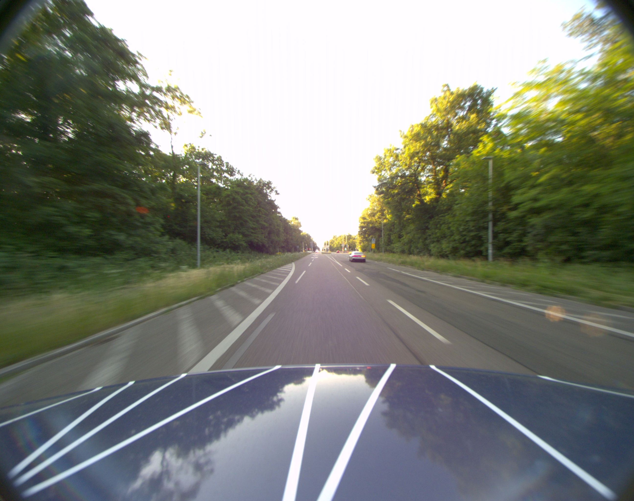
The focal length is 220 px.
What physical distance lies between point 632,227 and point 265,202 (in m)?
39.7

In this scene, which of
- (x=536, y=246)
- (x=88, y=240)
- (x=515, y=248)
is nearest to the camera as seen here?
(x=88, y=240)

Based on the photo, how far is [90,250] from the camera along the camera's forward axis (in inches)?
475

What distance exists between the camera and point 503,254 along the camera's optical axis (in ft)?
56.4

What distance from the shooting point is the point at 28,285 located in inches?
291

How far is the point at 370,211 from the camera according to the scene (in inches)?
2319

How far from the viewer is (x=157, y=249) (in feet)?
49.3

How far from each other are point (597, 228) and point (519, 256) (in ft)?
18.0

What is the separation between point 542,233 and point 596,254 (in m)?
2.86

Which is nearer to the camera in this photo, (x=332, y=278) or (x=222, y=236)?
(x=332, y=278)

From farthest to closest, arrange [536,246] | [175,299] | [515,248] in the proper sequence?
1. [515,248]
2. [536,246]
3. [175,299]

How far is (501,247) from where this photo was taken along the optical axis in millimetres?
18382

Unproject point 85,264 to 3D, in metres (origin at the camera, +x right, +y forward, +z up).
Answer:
(-10.79, 10.31, -0.53)

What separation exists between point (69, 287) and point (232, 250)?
2077 cm

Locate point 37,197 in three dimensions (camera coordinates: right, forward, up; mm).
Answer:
(-12747, 10114, 2524)

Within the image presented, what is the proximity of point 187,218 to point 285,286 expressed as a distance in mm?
16989

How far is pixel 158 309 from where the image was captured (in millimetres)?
6302

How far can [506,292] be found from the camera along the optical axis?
8.94 m

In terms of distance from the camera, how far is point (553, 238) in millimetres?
13074

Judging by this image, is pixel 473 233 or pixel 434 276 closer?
pixel 434 276

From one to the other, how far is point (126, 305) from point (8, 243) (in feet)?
30.0

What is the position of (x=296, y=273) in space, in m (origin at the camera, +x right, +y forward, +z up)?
(-1.60, 16.56, -1.53)

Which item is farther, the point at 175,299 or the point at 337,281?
the point at 337,281
